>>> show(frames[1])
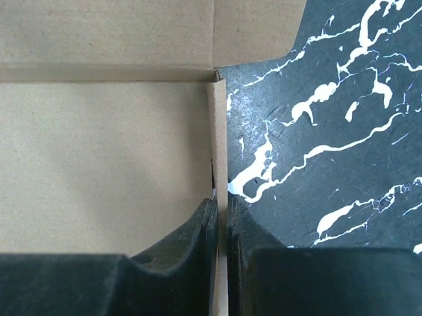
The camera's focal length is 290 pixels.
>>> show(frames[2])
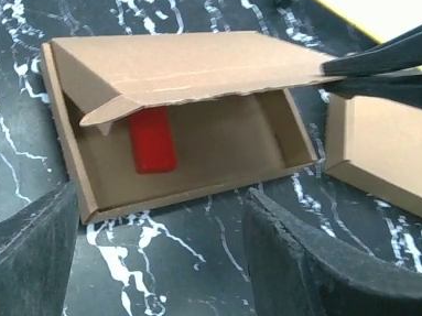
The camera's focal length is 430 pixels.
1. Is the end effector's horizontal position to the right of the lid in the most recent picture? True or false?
True
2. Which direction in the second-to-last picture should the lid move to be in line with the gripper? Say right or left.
Right
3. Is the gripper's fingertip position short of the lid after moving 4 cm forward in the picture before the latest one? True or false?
True
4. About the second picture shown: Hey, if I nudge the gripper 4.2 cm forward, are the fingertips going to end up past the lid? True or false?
False
